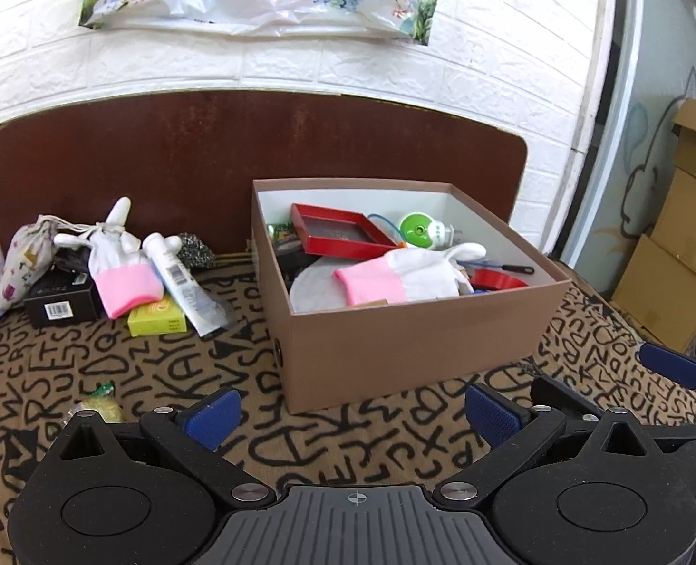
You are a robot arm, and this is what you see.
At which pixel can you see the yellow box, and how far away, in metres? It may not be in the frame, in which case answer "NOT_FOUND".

x=157, y=318, 0.335 meters

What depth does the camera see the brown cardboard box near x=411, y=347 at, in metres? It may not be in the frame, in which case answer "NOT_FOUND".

Around 0.285 meters

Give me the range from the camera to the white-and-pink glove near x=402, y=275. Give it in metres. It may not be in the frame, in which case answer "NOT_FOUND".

Around 0.334 meters

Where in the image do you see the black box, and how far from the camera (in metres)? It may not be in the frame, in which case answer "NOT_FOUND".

x=60, y=299, 0.311 meters

